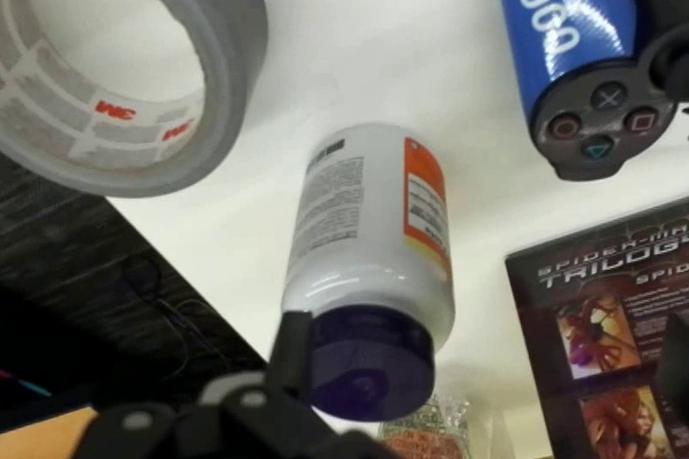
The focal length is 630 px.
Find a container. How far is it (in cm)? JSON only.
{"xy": [369, 270], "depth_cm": 20.6}
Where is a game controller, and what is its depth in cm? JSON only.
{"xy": [669, 67], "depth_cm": 19.3}
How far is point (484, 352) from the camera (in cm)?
36.4
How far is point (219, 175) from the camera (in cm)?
29.0
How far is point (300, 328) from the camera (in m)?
0.142
